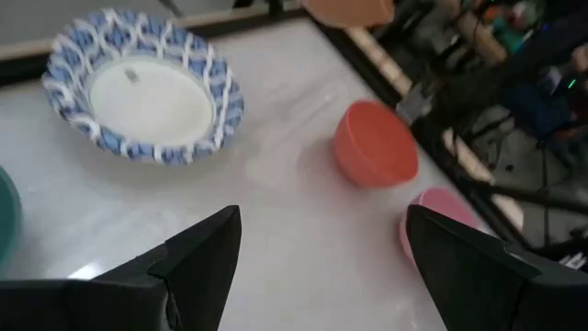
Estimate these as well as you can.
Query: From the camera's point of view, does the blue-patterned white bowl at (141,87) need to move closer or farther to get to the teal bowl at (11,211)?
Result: closer
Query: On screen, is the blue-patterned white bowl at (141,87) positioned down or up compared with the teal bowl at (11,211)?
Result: up
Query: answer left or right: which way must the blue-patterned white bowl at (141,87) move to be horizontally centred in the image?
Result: right
